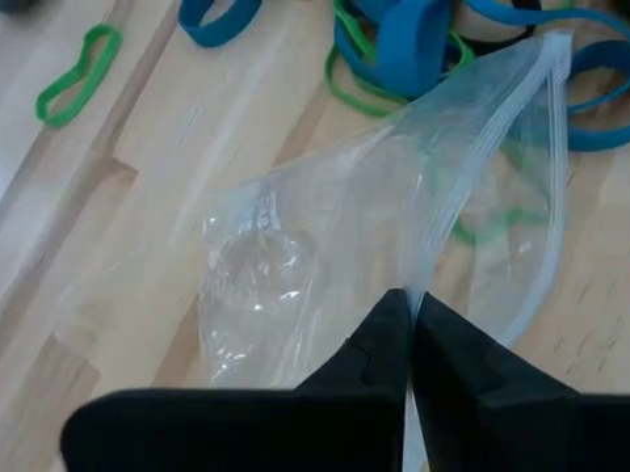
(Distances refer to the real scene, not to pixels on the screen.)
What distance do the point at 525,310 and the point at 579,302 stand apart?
0.067ft

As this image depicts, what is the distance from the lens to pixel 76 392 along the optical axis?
0.756 feet

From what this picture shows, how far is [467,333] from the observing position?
3.01 inches

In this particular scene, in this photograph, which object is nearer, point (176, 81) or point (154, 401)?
point (154, 401)

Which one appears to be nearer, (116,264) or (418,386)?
(418,386)

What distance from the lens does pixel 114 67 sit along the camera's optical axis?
0.276 meters

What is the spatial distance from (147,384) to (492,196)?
0.613ft

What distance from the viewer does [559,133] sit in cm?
16.8

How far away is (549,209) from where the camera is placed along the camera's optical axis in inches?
6.59

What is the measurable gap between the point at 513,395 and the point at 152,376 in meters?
0.199

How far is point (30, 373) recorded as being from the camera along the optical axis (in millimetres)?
244

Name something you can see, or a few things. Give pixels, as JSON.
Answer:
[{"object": "clear bag", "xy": [368, 223]}]

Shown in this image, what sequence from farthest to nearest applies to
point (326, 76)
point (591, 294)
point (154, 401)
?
point (326, 76) → point (591, 294) → point (154, 401)

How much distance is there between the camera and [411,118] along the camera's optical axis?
19.4cm

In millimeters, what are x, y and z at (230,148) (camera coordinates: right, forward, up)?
(-44, 232, 46)

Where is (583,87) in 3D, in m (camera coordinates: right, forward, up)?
(0.117, 0.173, 0.065)

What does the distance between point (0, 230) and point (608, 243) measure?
0.330m

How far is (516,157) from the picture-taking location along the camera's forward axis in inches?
6.94
